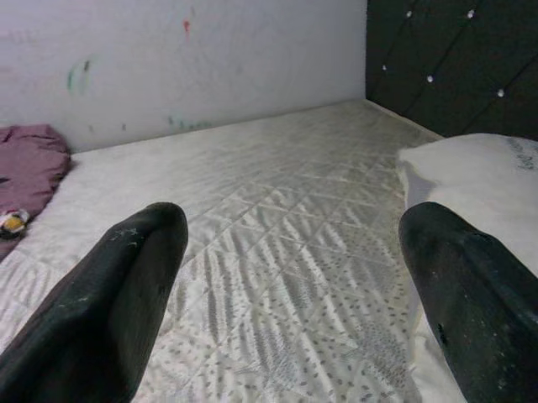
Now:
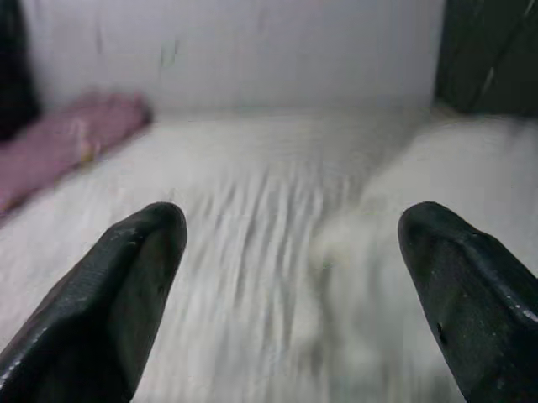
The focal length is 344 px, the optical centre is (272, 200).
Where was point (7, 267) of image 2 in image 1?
out of view
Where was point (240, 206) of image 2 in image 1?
[262, 266]
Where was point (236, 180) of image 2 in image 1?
[236, 231]
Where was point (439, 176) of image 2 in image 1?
[520, 229]
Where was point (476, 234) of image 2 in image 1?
on the gripper
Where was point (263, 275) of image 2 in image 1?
[348, 358]
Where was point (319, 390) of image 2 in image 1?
out of view
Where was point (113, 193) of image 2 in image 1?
hidden
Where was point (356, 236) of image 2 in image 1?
hidden
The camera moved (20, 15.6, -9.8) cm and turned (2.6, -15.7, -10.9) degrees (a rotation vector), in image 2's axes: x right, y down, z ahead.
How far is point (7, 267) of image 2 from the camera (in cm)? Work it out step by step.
Match in image 1: out of view, so can't triangulate
Depth by eye ~ 61.1 cm
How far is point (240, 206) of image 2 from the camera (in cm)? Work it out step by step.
Match in image 1: (262, 266)
Lens distortion: small
Without the rotation = (262, 266) rotated by (-2.6, 15.7, 10.9) degrees = (343, 290)
Shift in x = 343 - 240 = 103 px
Pixels from centre = 343 - 272 = 71 px
Depth = (focal length * move right - pixels from centre * move ahead) / shift = (344 * 20 - 71 * (-9.8)) / 103 = (6880 - (-695.8)) / 103 = 7575.8 / 103 = 73.6 cm
